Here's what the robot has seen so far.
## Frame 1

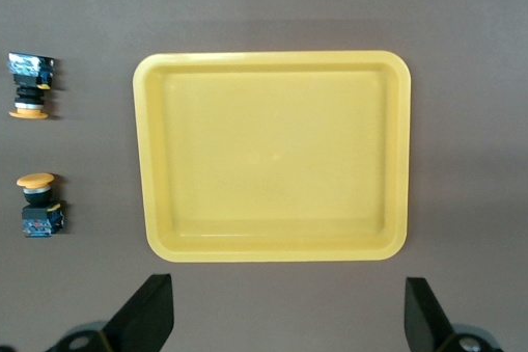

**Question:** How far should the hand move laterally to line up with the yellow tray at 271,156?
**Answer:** In the left-right direction, the yellow tray at 271,156 is displaced from the claw by 0.049 m to the left.

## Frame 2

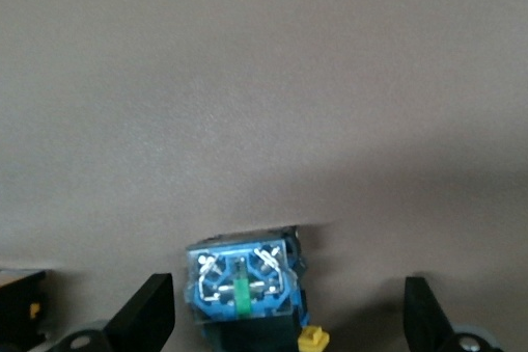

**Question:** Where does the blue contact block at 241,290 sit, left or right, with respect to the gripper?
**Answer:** Measured against the claw, the blue contact block at 241,290 lies left.

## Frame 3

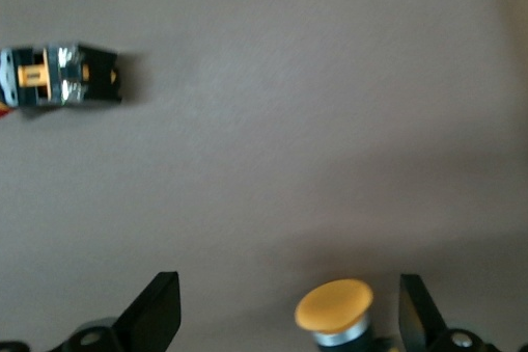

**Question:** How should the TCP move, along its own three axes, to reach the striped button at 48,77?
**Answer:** The displacement from the fingertips to the striped button at 48,77 in the end-effector frame is 0.122 m to the left, 0.087 m up and 0.043 m forward.

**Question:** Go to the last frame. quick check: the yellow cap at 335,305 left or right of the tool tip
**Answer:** Compared with the jaws, the yellow cap at 335,305 is off to the right.

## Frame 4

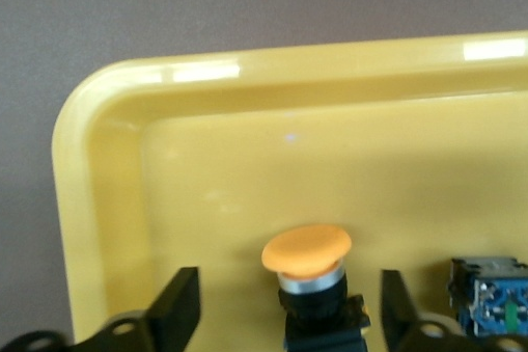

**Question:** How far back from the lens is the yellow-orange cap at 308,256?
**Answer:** The yellow-orange cap at 308,256 is at a depth of 0.163 m.

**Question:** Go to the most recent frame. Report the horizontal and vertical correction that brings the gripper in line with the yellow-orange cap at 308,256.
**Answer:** Lining up the fingers on the yellow-orange cap at 308,256 means moving them 0.006 m to the right and 0.013 m up.

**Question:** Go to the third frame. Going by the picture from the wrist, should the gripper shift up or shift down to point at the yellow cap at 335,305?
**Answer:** Going by the hand-eye camera, the hand must shift toward the yellow cap at 335,305 down.

